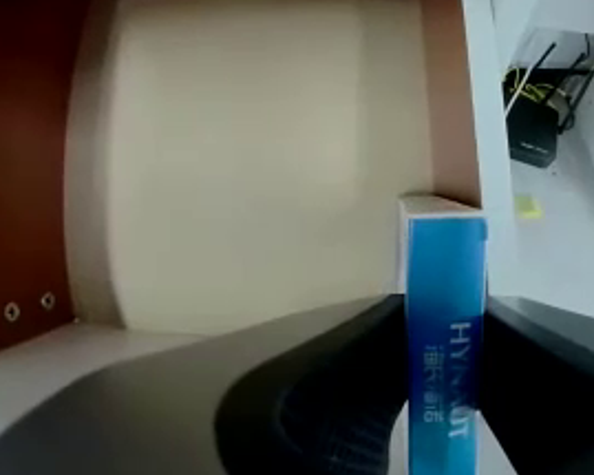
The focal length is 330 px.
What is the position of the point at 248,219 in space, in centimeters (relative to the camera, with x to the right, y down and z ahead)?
(-3.1, -1.1, 23.3)

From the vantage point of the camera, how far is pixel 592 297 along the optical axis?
574 mm

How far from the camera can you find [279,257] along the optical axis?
0.232m

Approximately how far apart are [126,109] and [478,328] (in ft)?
0.869

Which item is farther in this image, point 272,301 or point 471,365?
point 272,301

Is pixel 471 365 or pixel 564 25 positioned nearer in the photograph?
pixel 471 365

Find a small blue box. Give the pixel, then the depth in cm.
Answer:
(447, 347), 9.2 cm

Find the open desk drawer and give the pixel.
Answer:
[263,151]

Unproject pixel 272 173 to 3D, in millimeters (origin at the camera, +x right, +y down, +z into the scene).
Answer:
(-16, -40, 223)

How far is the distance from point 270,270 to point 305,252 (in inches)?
1.06

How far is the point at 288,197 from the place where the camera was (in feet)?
0.731

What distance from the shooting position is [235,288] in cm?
24.5

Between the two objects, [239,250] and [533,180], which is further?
[533,180]

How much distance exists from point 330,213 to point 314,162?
3.3 centimetres

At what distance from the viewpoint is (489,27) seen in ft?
0.300

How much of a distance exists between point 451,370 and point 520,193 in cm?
76.2

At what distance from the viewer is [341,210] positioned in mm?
214

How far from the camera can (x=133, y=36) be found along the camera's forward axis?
0.780 feet

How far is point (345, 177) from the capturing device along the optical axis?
0.209 m
